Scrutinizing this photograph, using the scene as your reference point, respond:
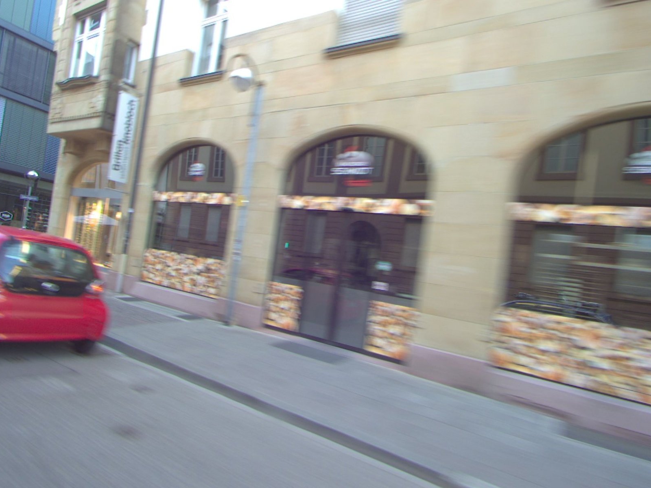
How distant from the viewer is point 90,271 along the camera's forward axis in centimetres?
518

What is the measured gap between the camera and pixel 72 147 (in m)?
11.4

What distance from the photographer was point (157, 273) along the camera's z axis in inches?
379

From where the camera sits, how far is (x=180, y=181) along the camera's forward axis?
37.0 feet

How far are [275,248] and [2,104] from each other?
845 inches

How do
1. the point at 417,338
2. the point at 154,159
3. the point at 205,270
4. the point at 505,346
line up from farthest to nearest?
the point at 154,159 → the point at 205,270 → the point at 417,338 → the point at 505,346

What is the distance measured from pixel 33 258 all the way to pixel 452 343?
5934mm

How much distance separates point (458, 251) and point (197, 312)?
5.41m

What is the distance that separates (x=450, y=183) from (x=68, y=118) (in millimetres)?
10461

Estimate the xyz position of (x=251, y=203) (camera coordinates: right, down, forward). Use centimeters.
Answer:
(-148, -76, 795)

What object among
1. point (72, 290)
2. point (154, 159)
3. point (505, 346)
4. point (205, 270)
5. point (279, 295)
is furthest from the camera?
point (154, 159)

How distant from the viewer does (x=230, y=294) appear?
800cm

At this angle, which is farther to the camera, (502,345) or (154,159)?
(154,159)

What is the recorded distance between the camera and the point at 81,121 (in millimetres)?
10570

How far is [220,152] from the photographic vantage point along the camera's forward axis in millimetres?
9753

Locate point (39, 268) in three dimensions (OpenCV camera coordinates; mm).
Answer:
(-3995, 329, 5458)

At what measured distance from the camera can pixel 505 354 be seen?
553cm

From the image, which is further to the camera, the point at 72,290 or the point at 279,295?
the point at 279,295

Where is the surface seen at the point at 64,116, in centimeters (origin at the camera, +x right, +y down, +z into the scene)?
(-726, -342, 1103)

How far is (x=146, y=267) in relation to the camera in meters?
9.89

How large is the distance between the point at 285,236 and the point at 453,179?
3.53 meters

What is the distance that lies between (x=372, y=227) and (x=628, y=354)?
891cm

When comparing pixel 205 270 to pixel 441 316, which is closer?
pixel 441 316
